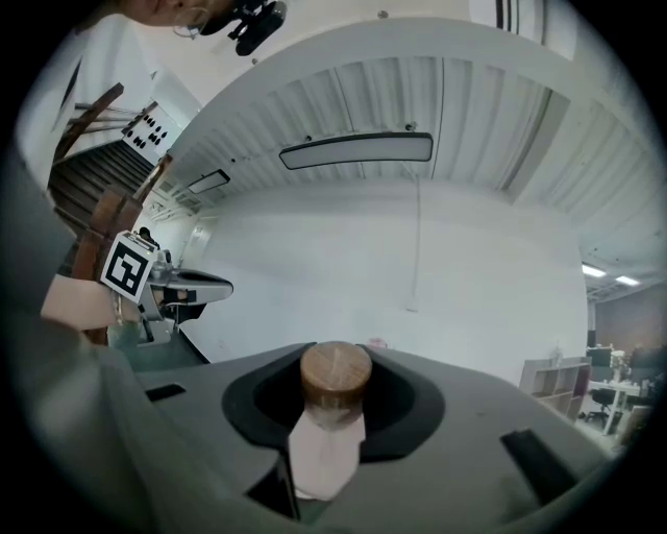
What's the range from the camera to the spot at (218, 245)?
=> 2.13 m
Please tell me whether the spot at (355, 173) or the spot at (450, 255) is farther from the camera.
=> the spot at (355, 173)
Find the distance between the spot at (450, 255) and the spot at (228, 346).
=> 2.36 m
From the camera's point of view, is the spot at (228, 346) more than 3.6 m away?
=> no
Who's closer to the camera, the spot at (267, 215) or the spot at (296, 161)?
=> the spot at (296, 161)
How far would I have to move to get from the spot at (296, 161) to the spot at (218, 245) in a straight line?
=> 1.85 m
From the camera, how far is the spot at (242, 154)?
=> 1.64 m
